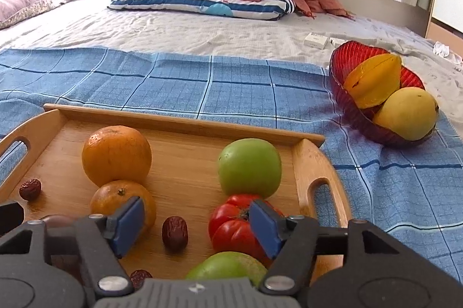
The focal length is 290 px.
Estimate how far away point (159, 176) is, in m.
0.295
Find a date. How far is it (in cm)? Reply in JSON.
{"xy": [175, 233], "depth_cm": 21.9}
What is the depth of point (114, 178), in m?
0.241
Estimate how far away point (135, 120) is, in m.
0.357
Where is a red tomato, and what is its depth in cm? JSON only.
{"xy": [232, 228], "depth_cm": 19.9}
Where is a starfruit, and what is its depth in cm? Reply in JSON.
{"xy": [373, 78], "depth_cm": 38.7}
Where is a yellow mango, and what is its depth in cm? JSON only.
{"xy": [407, 114], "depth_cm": 32.4}
